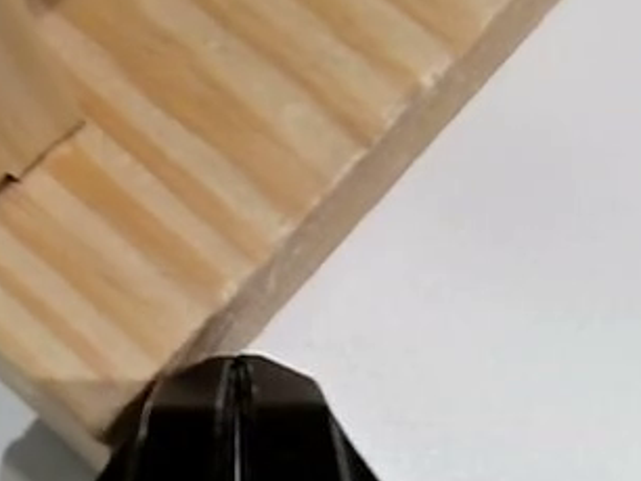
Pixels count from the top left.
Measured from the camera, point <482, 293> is 13.0 cm away.
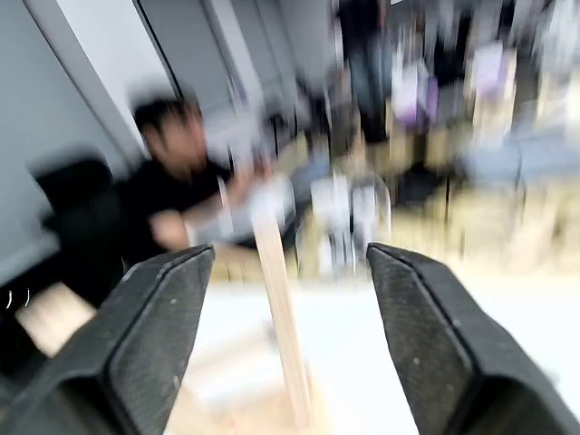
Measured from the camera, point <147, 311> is 6.1 cm away.
